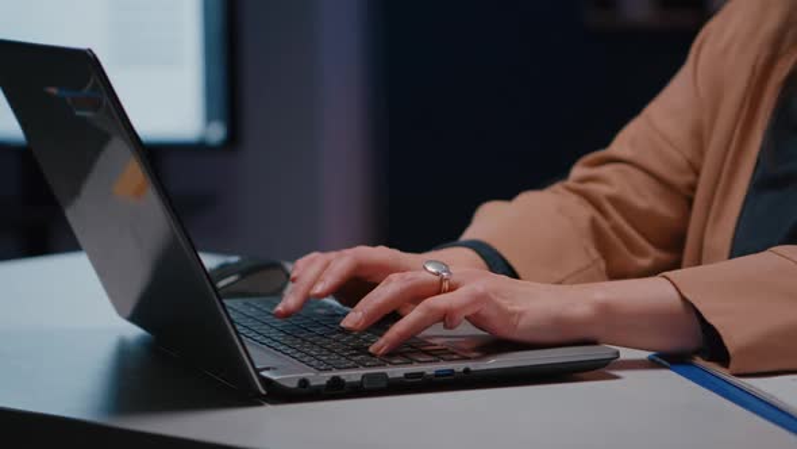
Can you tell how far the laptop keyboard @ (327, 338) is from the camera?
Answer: 4.1 ft
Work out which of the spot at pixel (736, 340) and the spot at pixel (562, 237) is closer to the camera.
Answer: the spot at pixel (736, 340)
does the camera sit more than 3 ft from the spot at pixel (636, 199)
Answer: yes
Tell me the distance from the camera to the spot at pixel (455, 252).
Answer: 5.2 ft
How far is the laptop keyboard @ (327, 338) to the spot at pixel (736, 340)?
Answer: 1.1 ft
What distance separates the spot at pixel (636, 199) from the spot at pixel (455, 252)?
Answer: 0.9 ft
